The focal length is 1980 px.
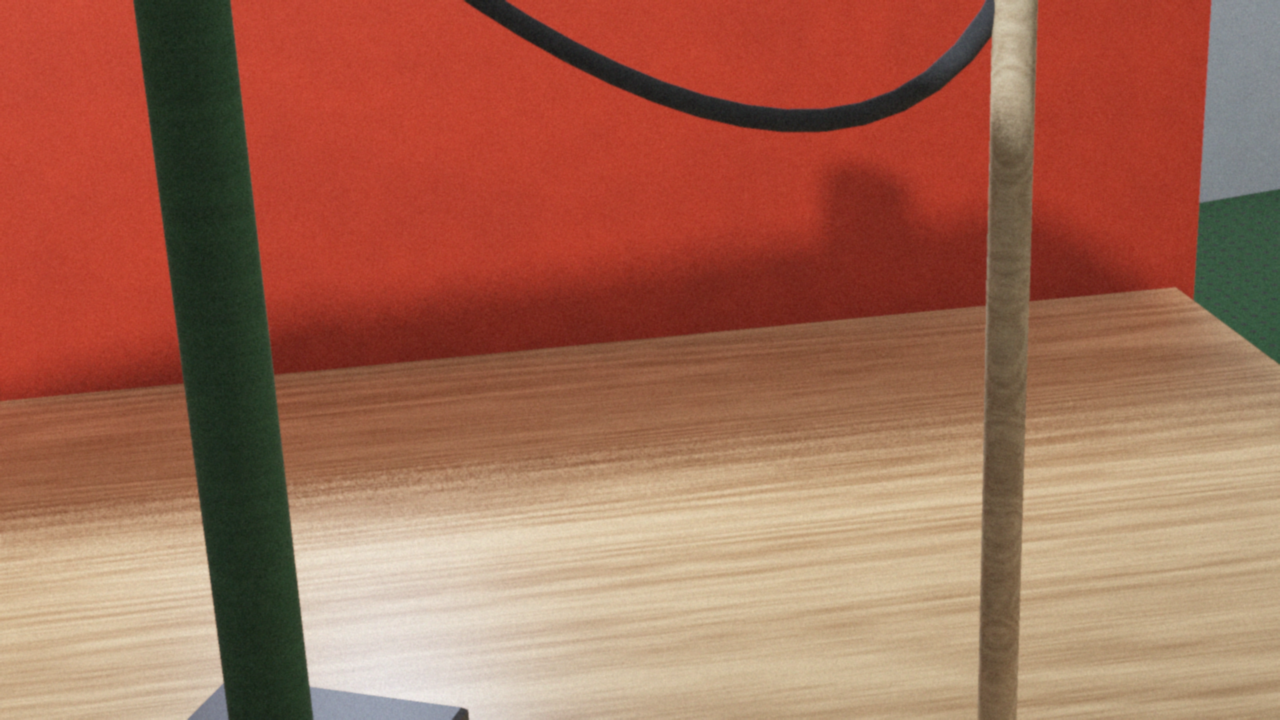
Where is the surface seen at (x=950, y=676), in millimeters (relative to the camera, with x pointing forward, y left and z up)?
(790, -124, -126)

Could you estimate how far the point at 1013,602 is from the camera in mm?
601

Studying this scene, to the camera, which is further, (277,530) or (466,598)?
(466,598)

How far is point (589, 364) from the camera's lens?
1134 mm

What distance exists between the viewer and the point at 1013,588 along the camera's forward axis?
600 mm

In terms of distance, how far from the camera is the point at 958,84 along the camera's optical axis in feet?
3.77

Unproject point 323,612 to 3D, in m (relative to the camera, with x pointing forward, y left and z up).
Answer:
(0.864, 0.138, -0.110)

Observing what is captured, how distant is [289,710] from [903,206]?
0.59m

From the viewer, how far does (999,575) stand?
23.51 inches

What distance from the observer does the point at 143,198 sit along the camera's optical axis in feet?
3.58

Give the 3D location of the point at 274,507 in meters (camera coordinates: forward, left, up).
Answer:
(0.674, 0.125, -0.050)

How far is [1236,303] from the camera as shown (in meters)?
3.50

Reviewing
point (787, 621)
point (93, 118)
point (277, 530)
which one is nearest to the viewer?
point (277, 530)

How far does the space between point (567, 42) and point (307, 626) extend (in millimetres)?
360

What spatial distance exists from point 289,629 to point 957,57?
310mm

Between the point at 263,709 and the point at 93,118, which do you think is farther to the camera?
the point at 93,118

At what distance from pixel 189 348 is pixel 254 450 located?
0.04 metres

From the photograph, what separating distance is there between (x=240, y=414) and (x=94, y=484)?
378 millimetres

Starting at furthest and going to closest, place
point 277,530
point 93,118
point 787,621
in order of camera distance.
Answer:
point 93,118 → point 787,621 → point 277,530

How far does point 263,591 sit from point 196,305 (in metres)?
0.10

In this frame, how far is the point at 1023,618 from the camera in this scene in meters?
0.83

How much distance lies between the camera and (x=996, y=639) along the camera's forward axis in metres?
0.60

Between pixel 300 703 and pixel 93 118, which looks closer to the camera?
pixel 300 703
